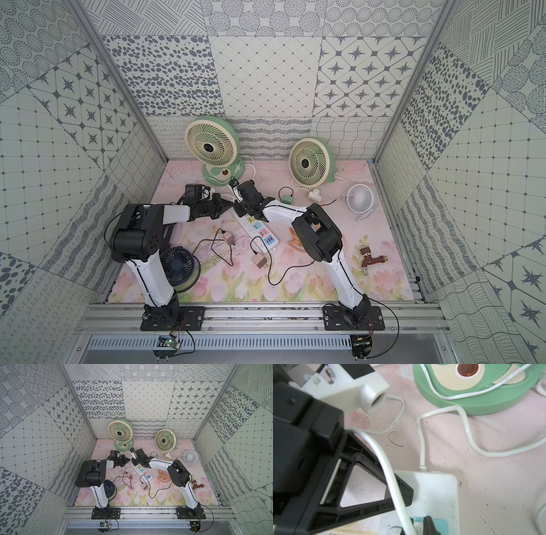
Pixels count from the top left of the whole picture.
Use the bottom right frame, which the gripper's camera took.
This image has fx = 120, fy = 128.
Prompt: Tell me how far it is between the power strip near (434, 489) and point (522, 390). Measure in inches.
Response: 7.2 inches

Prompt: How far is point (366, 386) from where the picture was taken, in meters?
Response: 0.125 meters

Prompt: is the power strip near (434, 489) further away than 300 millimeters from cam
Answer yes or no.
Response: no

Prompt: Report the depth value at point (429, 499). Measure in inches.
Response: 5.2 inches

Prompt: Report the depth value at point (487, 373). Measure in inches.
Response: 7.3 inches

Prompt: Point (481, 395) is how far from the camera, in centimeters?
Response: 17.9 centimeters

